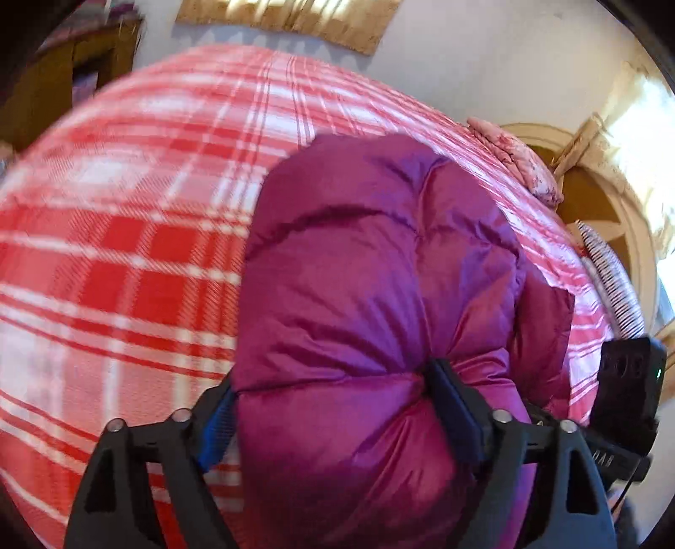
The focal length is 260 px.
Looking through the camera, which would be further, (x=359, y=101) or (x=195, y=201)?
(x=359, y=101)

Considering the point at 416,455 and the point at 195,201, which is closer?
the point at 416,455

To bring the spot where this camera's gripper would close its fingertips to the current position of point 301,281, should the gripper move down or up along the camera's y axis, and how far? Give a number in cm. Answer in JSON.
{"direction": "up", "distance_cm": 3.9}

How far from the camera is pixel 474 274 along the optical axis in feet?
0.402

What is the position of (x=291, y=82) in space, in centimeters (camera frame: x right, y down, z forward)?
(-10.2, -44.4, 41.7)

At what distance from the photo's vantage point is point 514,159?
885 millimetres

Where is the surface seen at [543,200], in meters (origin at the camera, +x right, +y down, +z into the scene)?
(0.987, -0.439, 0.916)

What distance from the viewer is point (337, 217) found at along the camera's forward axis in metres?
0.116

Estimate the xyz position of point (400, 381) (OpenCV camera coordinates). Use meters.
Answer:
(0.024, 0.036, 0.097)

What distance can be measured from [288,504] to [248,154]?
0.852 ft

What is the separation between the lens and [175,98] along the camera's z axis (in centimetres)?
22.5

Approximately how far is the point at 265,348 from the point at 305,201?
0.227ft

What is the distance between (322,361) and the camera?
0.088 meters

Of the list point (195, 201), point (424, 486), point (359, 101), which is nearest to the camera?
point (424, 486)

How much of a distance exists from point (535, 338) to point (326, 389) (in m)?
0.127

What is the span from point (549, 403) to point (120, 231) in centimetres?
29.5

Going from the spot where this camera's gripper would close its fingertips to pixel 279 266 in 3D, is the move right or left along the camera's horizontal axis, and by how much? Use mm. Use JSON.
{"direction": "left", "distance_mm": 25}

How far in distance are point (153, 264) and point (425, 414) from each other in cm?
15.7

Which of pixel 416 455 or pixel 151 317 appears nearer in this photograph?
pixel 416 455

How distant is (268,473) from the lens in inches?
2.90

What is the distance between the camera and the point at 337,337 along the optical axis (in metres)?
0.092

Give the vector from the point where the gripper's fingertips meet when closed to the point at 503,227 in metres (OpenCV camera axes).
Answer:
(0.108, -0.076, 0.012)

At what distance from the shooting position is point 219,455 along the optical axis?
0.070 m

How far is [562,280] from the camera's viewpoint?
1.346ft

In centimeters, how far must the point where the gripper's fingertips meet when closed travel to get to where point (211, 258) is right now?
9.3

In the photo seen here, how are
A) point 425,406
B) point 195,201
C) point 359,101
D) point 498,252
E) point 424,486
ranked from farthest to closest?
point 359,101 → point 195,201 → point 498,252 → point 425,406 → point 424,486

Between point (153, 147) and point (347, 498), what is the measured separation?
0.933ft
